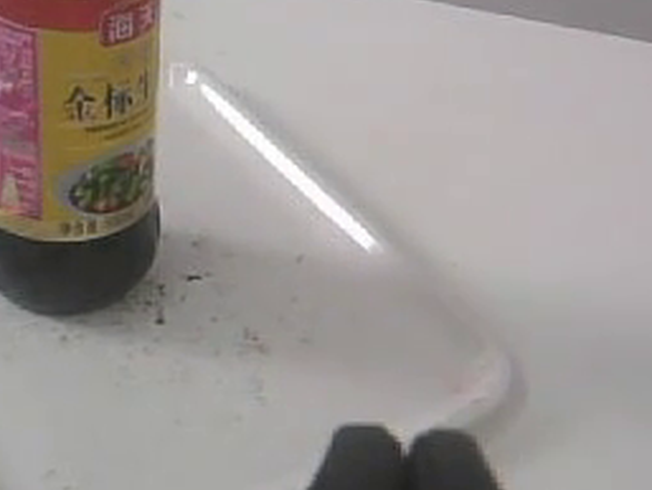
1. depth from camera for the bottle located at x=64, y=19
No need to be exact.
37 cm
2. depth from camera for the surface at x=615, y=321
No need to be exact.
49 cm
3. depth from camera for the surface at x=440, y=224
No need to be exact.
53 cm
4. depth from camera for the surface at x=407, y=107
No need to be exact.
60 cm
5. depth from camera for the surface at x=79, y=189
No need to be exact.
41 cm
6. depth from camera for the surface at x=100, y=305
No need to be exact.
45 cm
